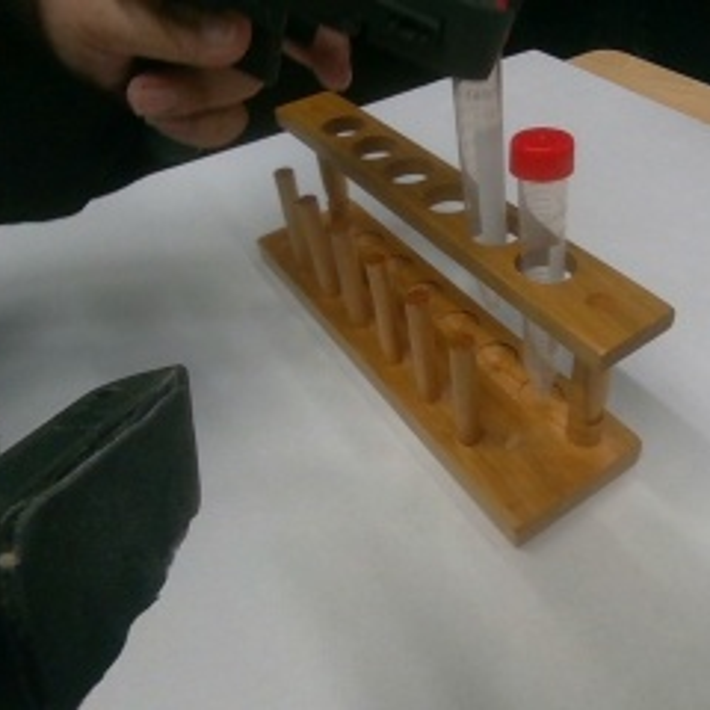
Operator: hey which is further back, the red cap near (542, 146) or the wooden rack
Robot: wooden rack
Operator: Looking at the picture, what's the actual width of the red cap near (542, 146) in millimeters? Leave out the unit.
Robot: 20
